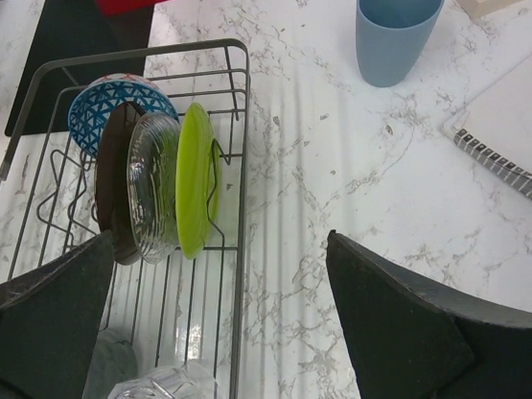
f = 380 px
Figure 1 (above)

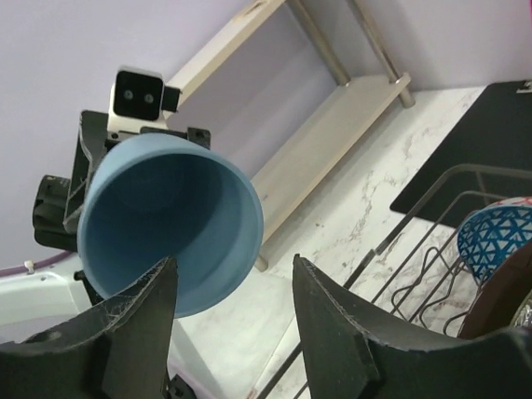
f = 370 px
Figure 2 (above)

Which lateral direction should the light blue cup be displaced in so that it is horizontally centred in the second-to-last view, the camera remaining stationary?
Left
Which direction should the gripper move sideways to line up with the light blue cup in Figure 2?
Left
